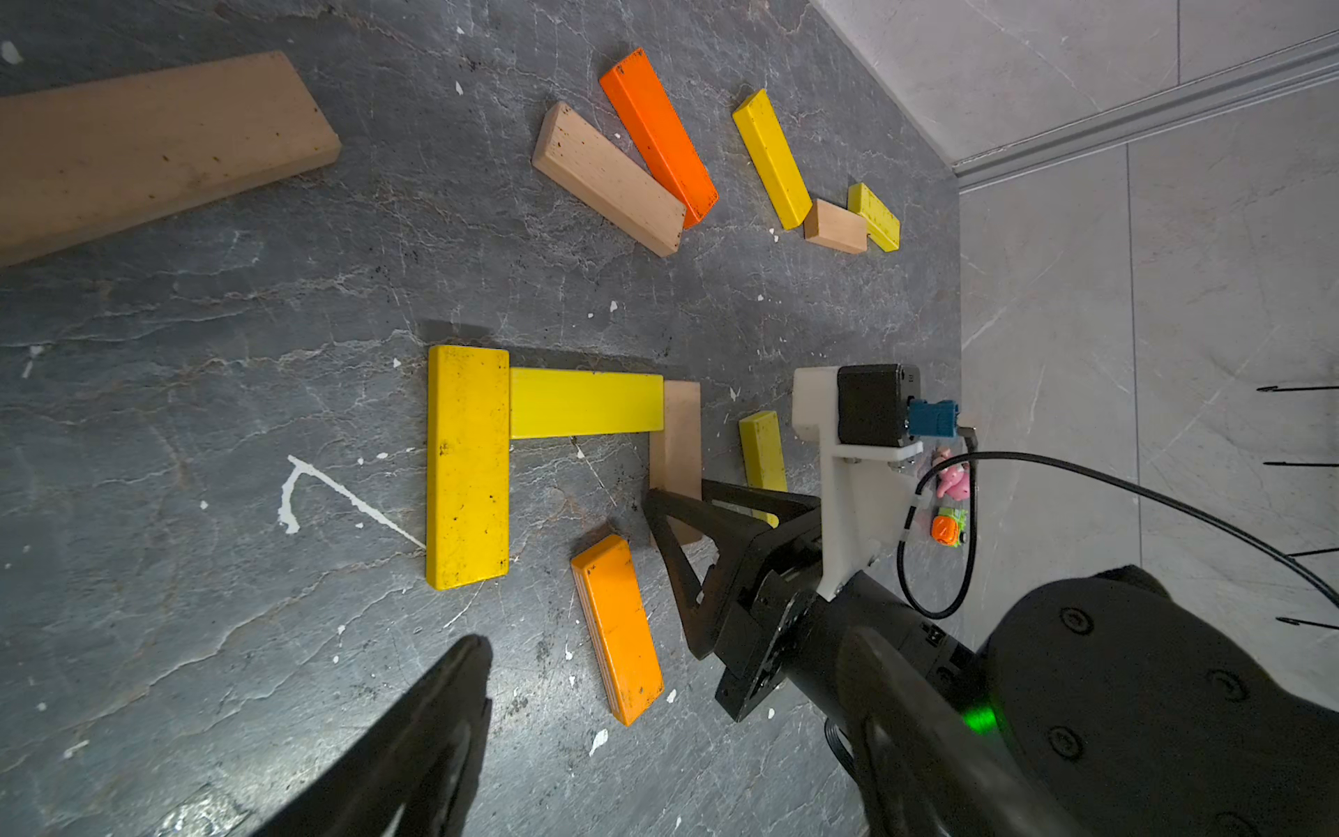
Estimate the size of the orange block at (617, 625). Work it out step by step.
Real span ≈ 9.0 cm
Opposite edges: (596, 543), (640, 714)
Span in the image = √((640 − 596)² + (714 − 543)²) = 177 px
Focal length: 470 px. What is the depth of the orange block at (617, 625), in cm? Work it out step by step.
Depth = focal length × real span ÷ span in the image = 470 × 9.0 ÷ 177 = 23.9 cm
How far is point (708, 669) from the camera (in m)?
0.300
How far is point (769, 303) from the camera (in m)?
0.354
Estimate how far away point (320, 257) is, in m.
0.169
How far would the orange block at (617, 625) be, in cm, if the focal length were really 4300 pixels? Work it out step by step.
Depth = focal length × real span ÷ span in the image = 4300 × 9.0 ÷ 177 = 218.6 cm
